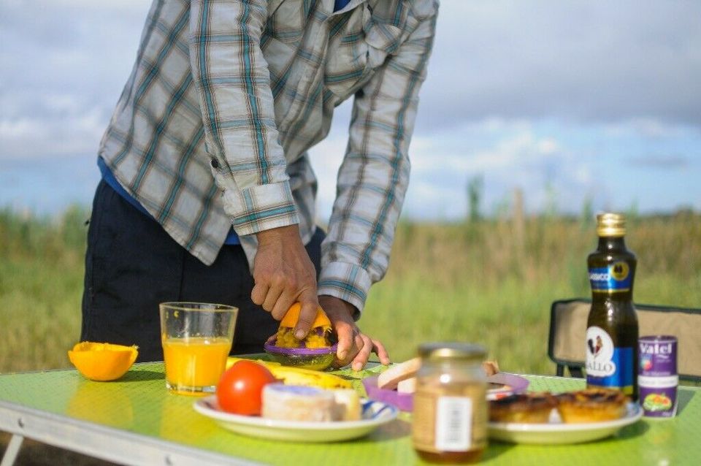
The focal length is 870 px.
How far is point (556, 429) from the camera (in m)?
1.245
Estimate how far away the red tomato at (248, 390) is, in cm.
130.8
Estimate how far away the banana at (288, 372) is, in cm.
145.3
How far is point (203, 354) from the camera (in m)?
1.624
